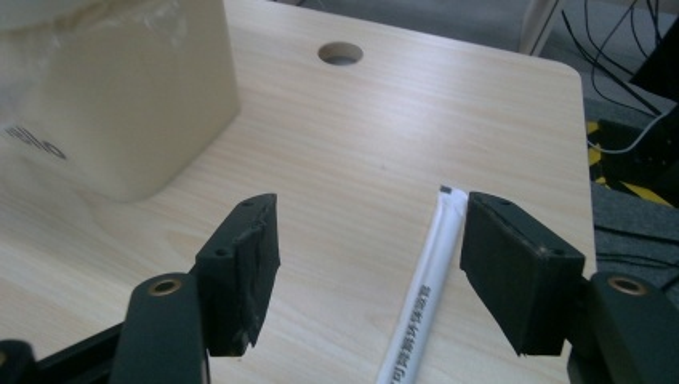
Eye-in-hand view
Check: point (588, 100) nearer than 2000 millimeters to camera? Yes
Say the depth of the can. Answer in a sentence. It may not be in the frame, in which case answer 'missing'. missing
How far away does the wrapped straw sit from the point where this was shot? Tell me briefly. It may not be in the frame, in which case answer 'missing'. About 205 millimeters from the camera.
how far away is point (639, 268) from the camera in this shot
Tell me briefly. 994 millimeters or so.
